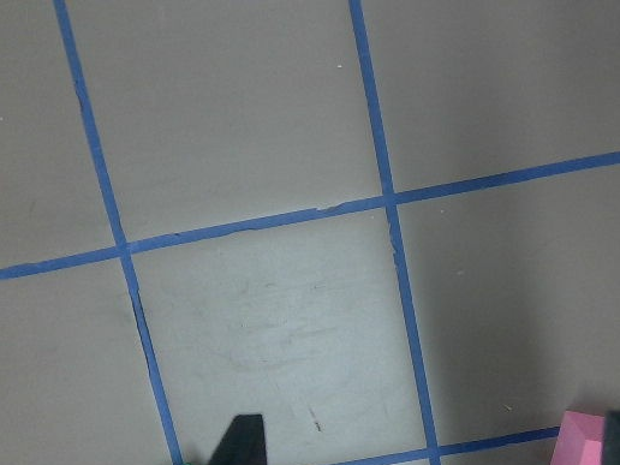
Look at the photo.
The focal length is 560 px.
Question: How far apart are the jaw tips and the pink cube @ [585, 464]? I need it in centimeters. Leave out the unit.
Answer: 34.5

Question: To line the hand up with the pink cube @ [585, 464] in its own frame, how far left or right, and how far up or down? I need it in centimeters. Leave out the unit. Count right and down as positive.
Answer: 13.8, 16.3

